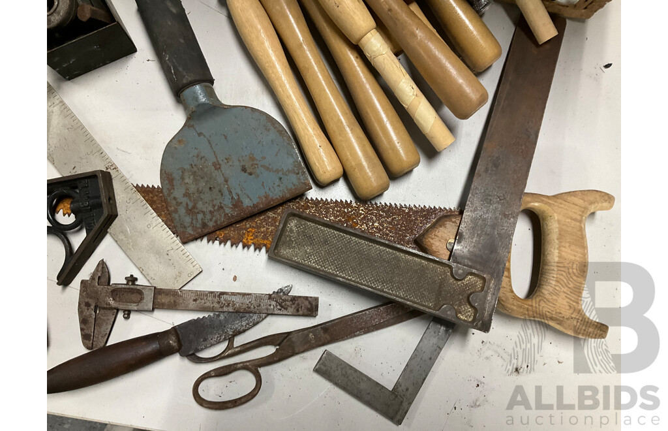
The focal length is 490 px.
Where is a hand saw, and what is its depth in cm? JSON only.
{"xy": [441, 238], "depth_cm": 38.7}
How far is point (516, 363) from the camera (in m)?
0.41
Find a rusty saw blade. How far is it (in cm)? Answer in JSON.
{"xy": [323, 208], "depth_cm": 40.4}
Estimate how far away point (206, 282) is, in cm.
41.0
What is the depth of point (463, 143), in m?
0.41
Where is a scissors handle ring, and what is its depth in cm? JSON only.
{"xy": [225, 373], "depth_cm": 39.7}
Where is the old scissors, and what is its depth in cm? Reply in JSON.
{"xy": [298, 347], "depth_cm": 39.6}
